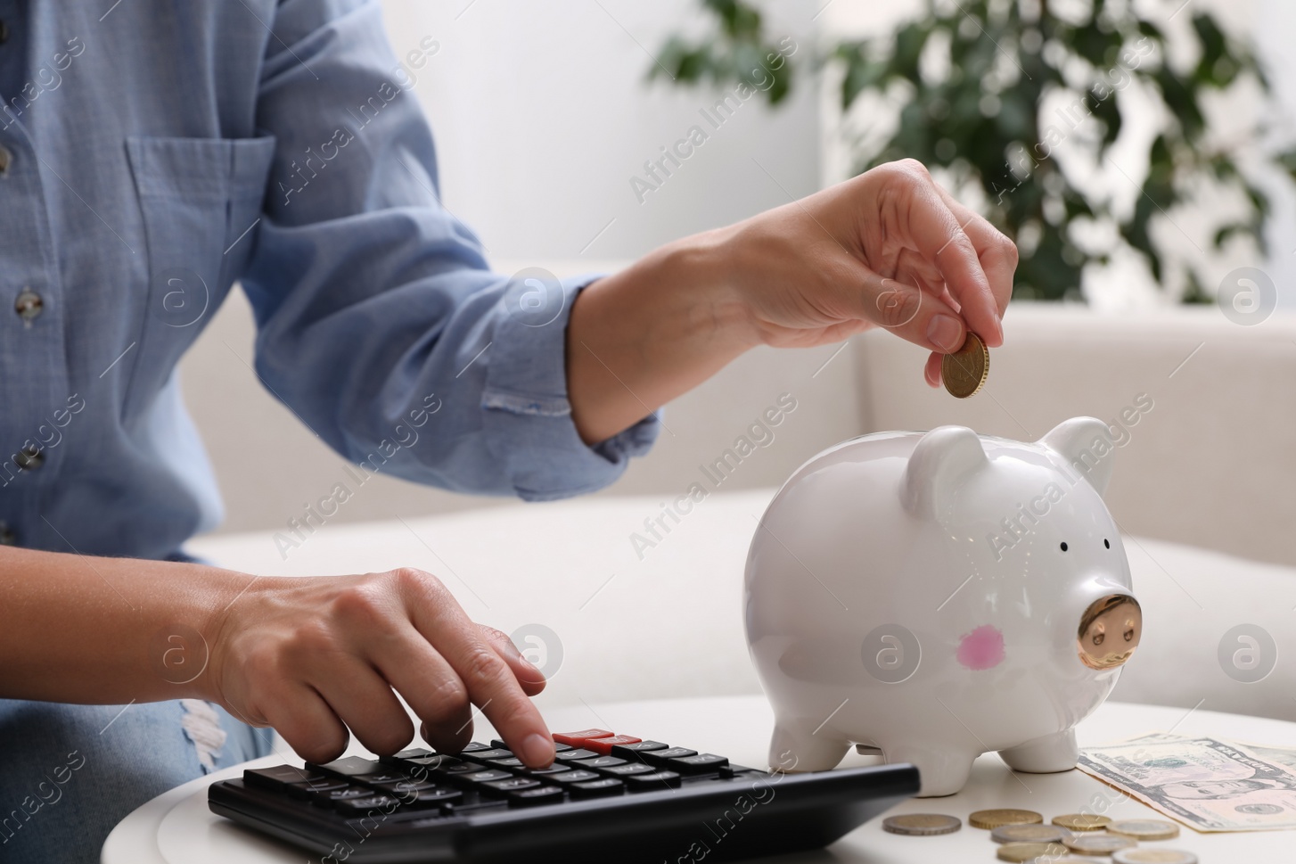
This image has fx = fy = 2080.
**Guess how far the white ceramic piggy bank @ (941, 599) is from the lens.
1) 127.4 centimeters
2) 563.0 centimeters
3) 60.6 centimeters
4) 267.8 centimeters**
3

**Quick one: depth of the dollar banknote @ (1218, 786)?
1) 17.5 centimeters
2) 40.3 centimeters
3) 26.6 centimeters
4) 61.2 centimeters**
4

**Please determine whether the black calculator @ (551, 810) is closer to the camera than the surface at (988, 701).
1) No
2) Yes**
2

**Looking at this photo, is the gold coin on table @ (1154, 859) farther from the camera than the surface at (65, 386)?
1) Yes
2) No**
2

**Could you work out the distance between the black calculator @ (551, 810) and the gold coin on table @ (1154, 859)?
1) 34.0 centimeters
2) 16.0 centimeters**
2

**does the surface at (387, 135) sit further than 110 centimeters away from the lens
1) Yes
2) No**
2

